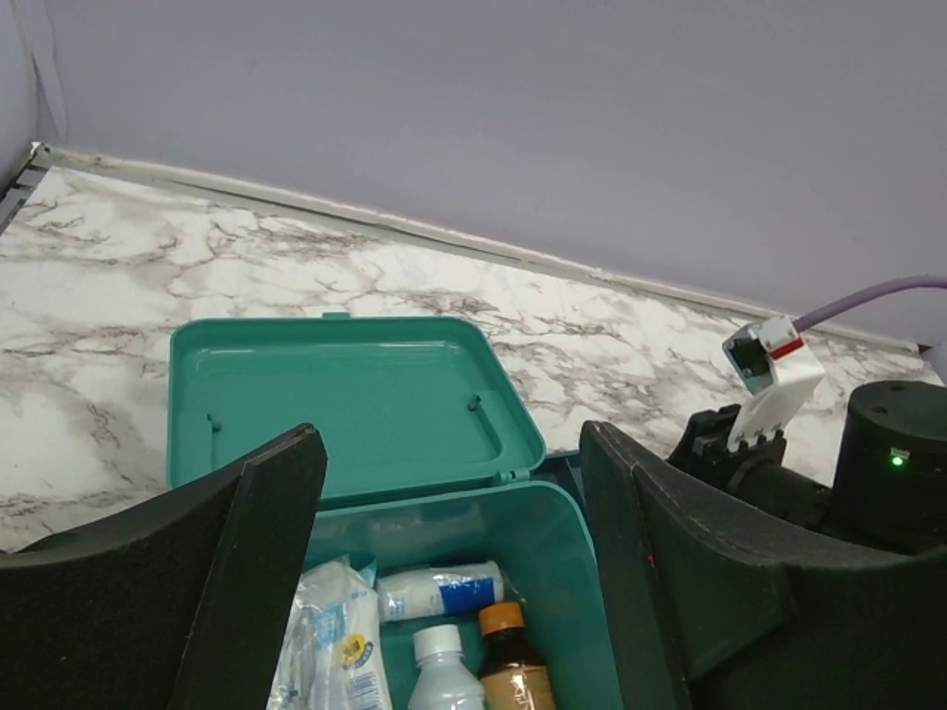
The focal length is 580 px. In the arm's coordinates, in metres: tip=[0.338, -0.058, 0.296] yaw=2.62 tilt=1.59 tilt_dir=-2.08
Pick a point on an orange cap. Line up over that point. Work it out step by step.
Orange cap: at (502, 617)
Going straight down, the gripper lands at: (337, 648)
Offset right in the image: about 0.105 m
Offset up in the image: about 0.036 m
Image right, in the arm's axes = (cos(yaw), sin(yaw)) = (cos(2.62), sin(2.62)) = (-0.867, 0.498)
Image up, in the arm's axes = (-sin(yaw), cos(yaw)) = (-0.498, -0.867)
Move = offset right * image right + offset up * image up = 0.105 * (-0.867, 0.498) + 0.036 * (-0.498, -0.867) = (-0.109, 0.021) m
New position = tip + move = (0.338, -0.058) + (-0.109, 0.021) = (0.229, -0.037) m
Length of the move = sqrt((-0.109)^2 + 0.021^2) = 0.111 m
Lined up already (within 0.02 m)? 0.111 >= 0.02, so no
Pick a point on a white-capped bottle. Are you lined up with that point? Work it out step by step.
White-capped bottle: at (441, 673)
Going straight down, the gripper lands at: (337, 648)
Offset right in the image: about 0.065 m
Offset up in the image: about 0.001 m
Image right, in the arm's axes = (cos(yaw), sin(yaw)) = (cos(2.62), sin(2.62)) = (-0.867, 0.498)
Image up, in the arm's axes = (-sin(yaw), cos(yaw)) = (-0.498, -0.867)
Move = offset right * image right + offset up * image up = 0.065 * (-0.867, 0.498) + 0.001 * (-0.498, -0.867) = (-0.057, 0.032) m
New position = tip + move = (0.338, -0.058) + (-0.057, 0.032) = (0.281, -0.026) m
Length of the move = sqrt((-0.057)^2 + 0.032^2) = 0.065 m
Lined up (within 0.02 m)? 0.065 >= 0.02, so no
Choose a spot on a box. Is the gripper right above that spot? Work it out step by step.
Box: at (570, 540)
Going straight down, the gripper lands at: (337, 648)
Offset right in the image: about 0.121 m
Offset up in the image: about 0.060 m
Image right, in the arm's axes = (cos(yaw), sin(yaw)) = (cos(2.62), sin(2.62)) = (-0.867, 0.498)
Image up, in the arm's axes = (-sin(yaw), cos(yaw)) = (-0.498, -0.867)
Move = offset right * image right + offset up * image up = 0.121 * (-0.867, 0.498) + 0.060 * (-0.498, -0.867) = (-0.135, 0.008) m
New position = tip + move = (0.338, -0.058) + (-0.135, 0.008) = (0.203, -0.050) m
Length of the move = sqrt((-0.135)^2 + 0.008^2) = 0.135 m
Lined up (within 0.02 m)? 0.135 >= 0.02, so no
